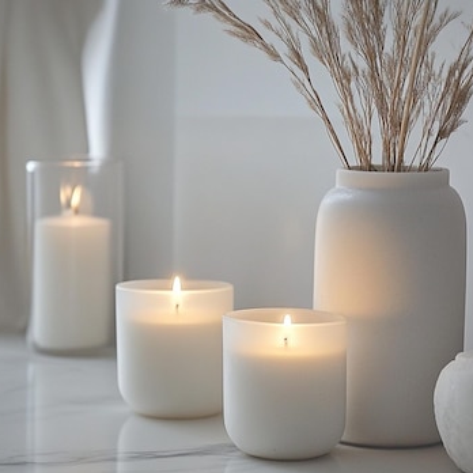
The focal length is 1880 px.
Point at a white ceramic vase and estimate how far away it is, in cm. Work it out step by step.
Location: (392, 296)
Opposite edges: (389, 174), (394, 446)
Apparent span = sqrt((394 - 389)^2 + (446 - 174)^2) = 272 px
Real span ≈ 19.8 cm
Depth = focal length * real span / apparent span = 1880 * 19.8 / 272 = 136.9 cm
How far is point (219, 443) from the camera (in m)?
1.41
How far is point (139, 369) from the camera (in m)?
1.48
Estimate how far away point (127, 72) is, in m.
1.81
